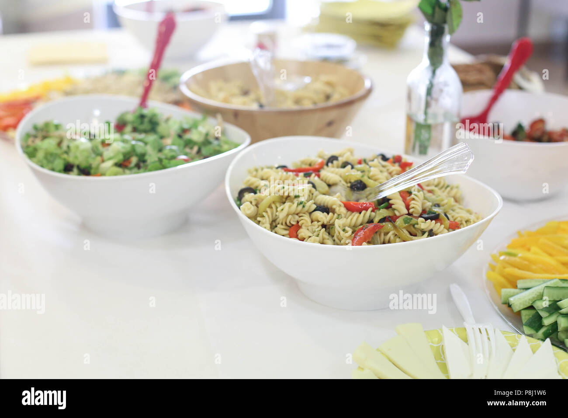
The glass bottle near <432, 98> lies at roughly 115.8 cm from the camera.
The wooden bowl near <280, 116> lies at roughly 120.2 cm from the camera.
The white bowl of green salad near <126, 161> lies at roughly 110.7 cm from the camera.
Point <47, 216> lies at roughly 119.0 cm from the camera.
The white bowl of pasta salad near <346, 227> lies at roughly 94.2 cm from the camera.
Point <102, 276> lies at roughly 105.1 cm from the camera.
